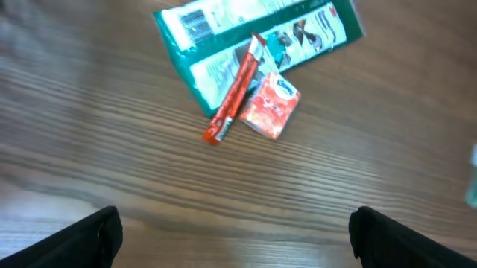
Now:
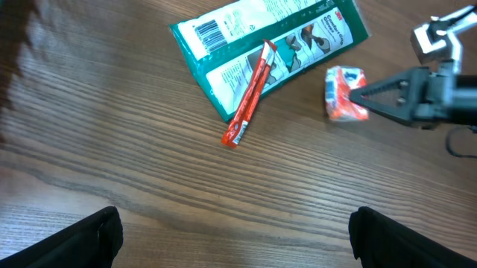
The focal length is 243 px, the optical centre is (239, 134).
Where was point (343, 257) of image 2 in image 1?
[335, 250]
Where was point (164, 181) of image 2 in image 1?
[149, 181]
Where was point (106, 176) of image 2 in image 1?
[87, 179]
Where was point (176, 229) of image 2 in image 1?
[163, 230]
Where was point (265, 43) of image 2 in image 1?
[254, 36]
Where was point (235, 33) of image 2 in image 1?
[223, 25]
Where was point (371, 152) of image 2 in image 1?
[362, 145]
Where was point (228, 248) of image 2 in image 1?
[218, 246]
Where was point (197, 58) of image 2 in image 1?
[181, 49]
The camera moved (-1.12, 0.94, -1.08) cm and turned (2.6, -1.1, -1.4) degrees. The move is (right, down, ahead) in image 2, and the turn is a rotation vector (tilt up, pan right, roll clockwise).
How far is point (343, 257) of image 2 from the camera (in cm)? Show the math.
Same point in image 1: (335, 250)
Lens distortion: small
With the camera's turn undone = (335, 250) rotated by (-2.6, 1.1, 1.4) degrees = (340, 267)
Parallax in y = 267 − 257 = 10 px
Pixels from centre = 267 − 134 = 133 px
Depth = (focal length × move down − pixels from centre × move ahead) ÷ parallax = (243 × 0.94 − 133 × (-1.08)) ÷ 10 = (228.42 − (-143.64)) ÷ 10 = 372.06 ÷ 10 = 37.2 cm
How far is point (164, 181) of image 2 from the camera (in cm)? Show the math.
Same point in image 1: (149, 181)
Lens distortion: small
With the camera's turn undone = (149, 181) rotated by (-2.6, 1.1, 1.4) degrees = (152, 190)
Parallax in x = 152 − 164 = -12 px
Pixels from centre = 152 − 239 = -87 px
Depth = (focal length × move right − pixels from centre × move ahead) ÷ parallax = (243 × (-1.12) − (-87) × (-1.08)) ÷ (-12) = (-272.16 − 93.96) ÷ (-12) = -366.12 ÷ (-12) = 30.5 cm
